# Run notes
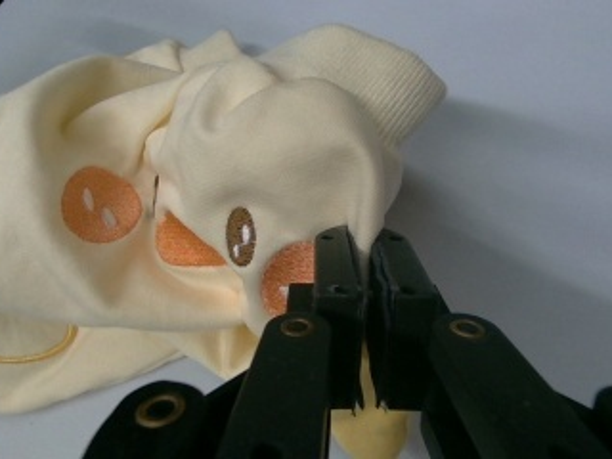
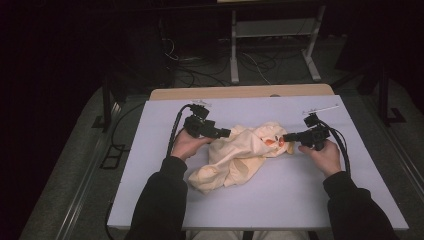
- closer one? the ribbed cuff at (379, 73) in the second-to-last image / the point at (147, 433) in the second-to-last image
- The point at (147, 433) in the second-to-last image
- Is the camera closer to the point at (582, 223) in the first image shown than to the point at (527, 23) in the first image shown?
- Yes
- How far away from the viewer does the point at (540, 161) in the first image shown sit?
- Approximately 145 mm
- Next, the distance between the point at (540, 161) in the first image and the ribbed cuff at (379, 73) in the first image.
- Approximately 75 mm
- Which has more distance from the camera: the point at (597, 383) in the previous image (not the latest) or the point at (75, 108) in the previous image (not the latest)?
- The point at (75, 108) in the previous image (not the latest)
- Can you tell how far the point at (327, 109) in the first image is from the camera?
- Approximately 94 mm
